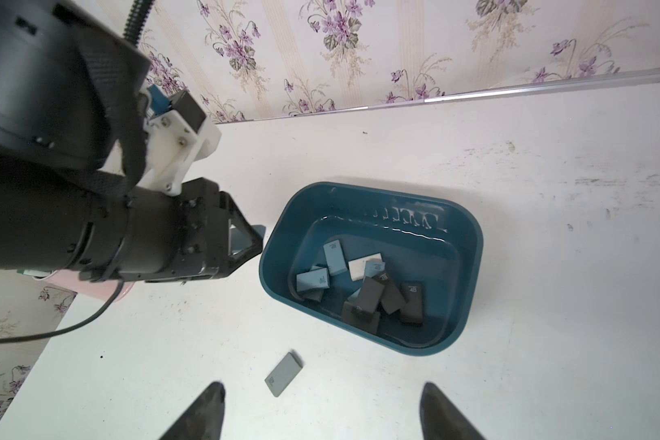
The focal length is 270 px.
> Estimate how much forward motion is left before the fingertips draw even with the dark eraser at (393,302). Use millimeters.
195 millimeters
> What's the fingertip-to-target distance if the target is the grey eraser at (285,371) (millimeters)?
270 millimeters
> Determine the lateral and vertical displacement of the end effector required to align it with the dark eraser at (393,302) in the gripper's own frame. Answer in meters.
right: 0.088 meters / down: 0.113 meters
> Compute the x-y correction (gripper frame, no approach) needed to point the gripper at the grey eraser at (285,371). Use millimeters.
left: 41 millimeters / down: 201 millimeters
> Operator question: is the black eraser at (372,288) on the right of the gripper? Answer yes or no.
yes
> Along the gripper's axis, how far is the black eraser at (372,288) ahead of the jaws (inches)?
7.9 inches
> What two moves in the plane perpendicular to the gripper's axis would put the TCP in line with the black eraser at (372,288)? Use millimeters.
right: 63 millimeters / down: 99 millimeters
